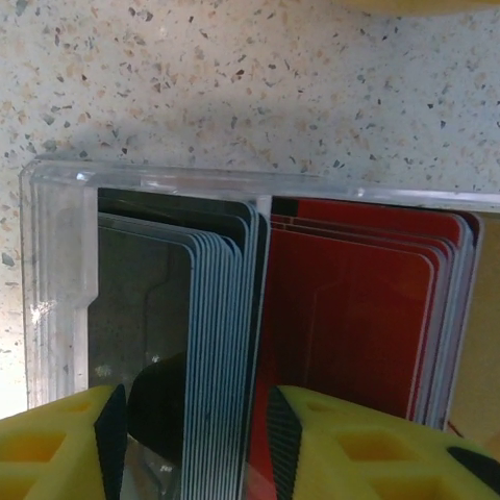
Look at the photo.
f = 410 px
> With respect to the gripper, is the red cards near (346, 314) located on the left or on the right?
That's right.
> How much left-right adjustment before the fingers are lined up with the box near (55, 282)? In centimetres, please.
Around 4.2 centimetres to the left.
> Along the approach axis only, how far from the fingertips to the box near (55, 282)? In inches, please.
About 1.5 inches along the axis.
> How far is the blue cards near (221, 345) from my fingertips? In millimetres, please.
roughly 22 millimetres
